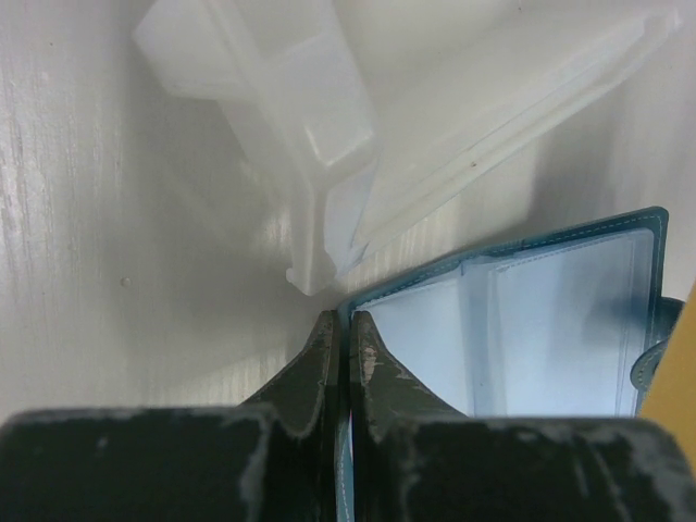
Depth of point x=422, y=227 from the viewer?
About 15.9 centimeters.
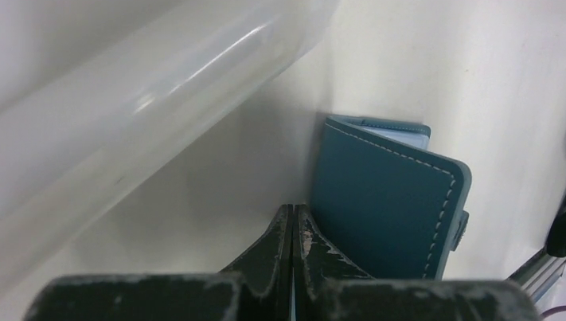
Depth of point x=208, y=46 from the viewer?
About 11.2 centimeters.
